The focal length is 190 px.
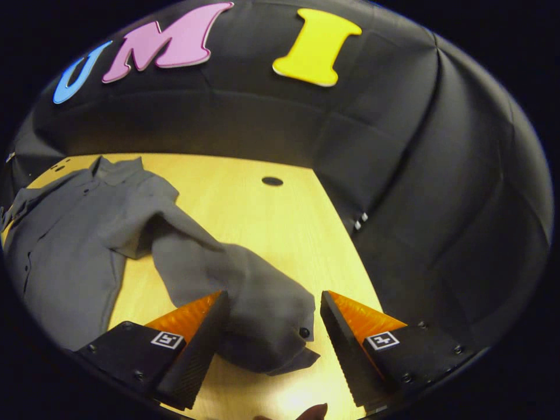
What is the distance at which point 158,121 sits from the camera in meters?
0.389

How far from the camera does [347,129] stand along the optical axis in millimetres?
457

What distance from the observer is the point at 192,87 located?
33.3 cm

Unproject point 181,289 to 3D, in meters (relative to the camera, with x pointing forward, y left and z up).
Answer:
(0.161, 0.104, -0.094)

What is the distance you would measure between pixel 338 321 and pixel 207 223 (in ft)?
0.788

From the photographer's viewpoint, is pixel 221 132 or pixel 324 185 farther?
pixel 324 185

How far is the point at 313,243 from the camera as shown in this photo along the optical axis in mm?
276

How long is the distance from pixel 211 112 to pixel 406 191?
1.919 feet

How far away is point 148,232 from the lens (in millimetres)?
195

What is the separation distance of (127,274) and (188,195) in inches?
8.29

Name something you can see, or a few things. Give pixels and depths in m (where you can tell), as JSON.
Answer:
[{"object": "buttoned cuff", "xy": [275, 338]}, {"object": "yellow wooden table", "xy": [251, 210], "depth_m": 0.324}, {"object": "grey button-up shirt", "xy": [70, 245]}]

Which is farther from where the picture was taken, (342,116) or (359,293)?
(342,116)

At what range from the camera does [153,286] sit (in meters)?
0.157

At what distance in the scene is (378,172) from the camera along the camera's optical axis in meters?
0.514

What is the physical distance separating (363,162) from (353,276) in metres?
0.414

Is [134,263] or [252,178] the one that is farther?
[252,178]

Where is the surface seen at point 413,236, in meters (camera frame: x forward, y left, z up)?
(0.419, -0.373, -0.080)

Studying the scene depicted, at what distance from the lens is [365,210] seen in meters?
0.603
